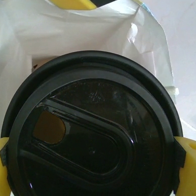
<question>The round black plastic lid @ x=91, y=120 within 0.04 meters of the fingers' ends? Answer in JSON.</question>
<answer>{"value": true}</answer>
